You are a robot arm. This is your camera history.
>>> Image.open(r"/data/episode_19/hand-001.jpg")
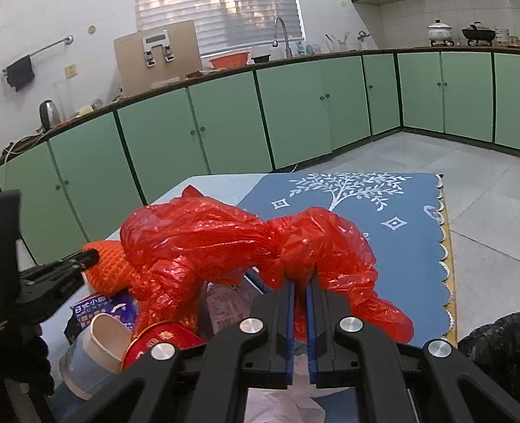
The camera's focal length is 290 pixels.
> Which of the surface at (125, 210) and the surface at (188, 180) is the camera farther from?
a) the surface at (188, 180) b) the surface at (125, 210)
b) the surface at (125, 210)
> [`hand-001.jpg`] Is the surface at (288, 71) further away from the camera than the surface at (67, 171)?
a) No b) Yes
b) Yes
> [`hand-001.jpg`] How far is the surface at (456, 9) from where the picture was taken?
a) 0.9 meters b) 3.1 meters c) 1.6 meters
c) 1.6 meters
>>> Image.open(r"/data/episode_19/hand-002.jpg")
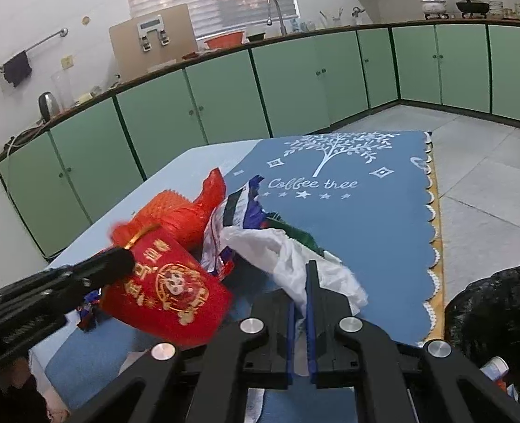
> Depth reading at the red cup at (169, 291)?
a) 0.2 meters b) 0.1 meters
a) 0.2 meters
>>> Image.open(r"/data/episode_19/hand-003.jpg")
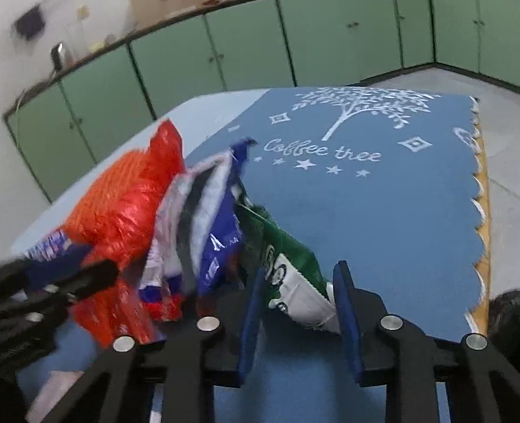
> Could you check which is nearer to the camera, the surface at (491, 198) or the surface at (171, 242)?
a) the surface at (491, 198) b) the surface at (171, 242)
b) the surface at (171, 242)
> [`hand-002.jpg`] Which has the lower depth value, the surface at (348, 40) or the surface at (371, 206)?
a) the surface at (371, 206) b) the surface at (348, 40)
a) the surface at (371, 206)
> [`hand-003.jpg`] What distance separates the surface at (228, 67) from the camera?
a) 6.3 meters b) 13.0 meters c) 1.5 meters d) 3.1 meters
c) 1.5 meters
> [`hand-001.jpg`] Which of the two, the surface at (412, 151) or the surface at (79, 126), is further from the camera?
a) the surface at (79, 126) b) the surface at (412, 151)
b) the surface at (412, 151)
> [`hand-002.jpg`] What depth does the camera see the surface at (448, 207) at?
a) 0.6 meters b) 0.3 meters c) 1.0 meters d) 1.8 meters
c) 1.0 meters
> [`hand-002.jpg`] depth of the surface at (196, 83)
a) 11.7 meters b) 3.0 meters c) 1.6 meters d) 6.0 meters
c) 1.6 meters
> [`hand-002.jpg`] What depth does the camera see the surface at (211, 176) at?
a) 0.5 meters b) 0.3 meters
b) 0.3 meters
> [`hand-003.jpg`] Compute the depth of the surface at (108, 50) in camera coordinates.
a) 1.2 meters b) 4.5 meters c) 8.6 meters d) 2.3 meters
a) 1.2 meters
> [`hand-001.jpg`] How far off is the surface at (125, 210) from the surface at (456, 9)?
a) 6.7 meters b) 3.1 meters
b) 3.1 meters
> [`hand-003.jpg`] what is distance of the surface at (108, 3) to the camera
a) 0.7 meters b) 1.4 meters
b) 1.4 meters
